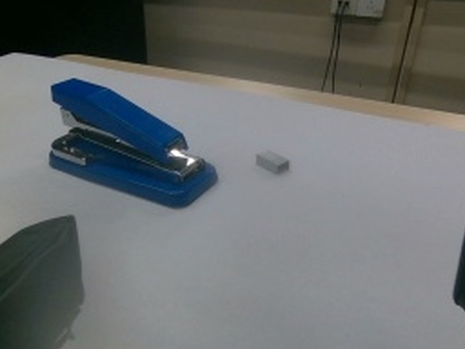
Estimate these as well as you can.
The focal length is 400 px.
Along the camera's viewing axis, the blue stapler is 28.2 cm out.
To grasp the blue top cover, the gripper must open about 2.6 cm.
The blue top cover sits 27.4 cm from the camera.
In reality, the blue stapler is 5.9 cm wide.
